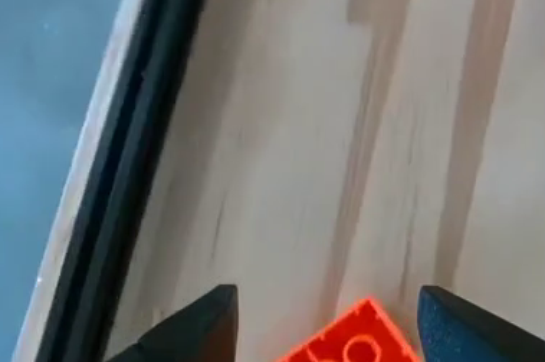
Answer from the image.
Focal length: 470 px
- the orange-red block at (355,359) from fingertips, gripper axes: 0.012 m right, then 0.048 m down, then 0.047 m forward
